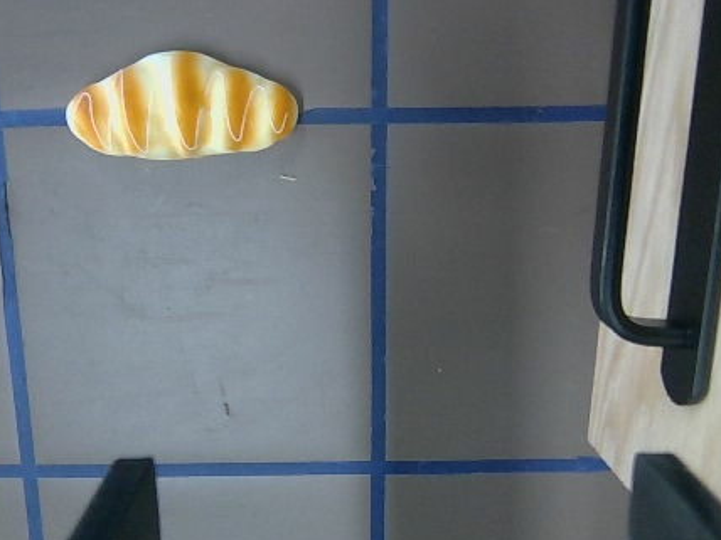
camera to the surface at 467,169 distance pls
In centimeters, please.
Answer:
It's about 50.6 cm away.
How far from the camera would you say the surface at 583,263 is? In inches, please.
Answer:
Somewhere near 20.6 in.
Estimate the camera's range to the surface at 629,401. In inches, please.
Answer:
About 14.4 in from the camera.
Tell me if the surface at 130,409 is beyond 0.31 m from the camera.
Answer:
yes
